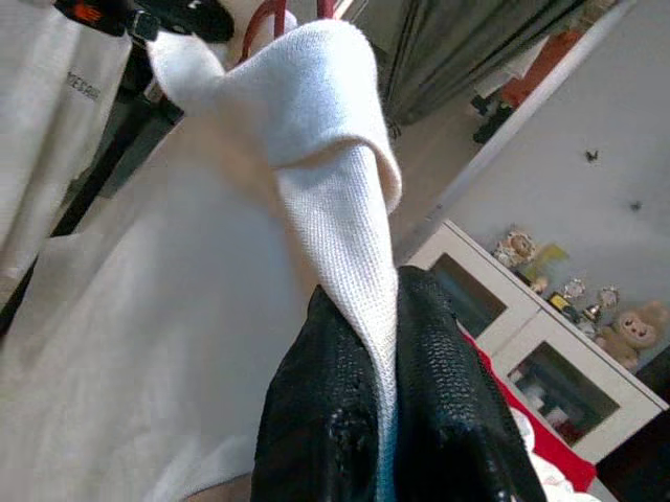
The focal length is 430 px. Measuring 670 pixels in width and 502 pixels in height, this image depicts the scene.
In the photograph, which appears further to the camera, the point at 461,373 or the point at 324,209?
the point at 324,209

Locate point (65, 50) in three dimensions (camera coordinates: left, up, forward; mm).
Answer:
(387, 282, 602)

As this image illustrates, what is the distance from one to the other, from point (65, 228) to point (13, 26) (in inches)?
11.58

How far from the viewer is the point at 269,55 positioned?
3.85 inches

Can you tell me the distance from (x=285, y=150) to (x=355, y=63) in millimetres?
24

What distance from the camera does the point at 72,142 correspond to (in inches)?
27.11

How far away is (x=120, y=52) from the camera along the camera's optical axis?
0.69m

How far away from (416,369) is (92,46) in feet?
2.51

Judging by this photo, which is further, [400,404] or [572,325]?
[572,325]

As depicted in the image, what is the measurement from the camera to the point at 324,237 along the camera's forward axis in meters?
0.08

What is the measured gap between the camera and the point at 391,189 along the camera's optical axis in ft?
0.28

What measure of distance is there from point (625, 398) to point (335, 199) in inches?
52.35

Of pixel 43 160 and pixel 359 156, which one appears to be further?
pixel 43 160

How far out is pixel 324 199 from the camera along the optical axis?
0.08 meters

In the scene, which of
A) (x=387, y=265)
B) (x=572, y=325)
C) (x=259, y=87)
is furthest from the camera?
(x=572, y=325)

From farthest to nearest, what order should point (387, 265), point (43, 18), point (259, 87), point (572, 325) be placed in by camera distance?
point (572, 325), point (43, 18), point (259, 87), point (387, 265)

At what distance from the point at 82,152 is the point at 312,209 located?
2.565 ft

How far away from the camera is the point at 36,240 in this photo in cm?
73.3

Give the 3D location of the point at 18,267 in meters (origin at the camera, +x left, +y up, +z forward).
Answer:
(0.564, -0.036, 0.747)

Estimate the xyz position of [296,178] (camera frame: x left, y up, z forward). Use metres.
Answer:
(0.008, 0.014, 0.089)

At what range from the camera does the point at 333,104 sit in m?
0.09

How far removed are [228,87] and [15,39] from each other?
640 millimetres

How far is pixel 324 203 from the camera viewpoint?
81mm
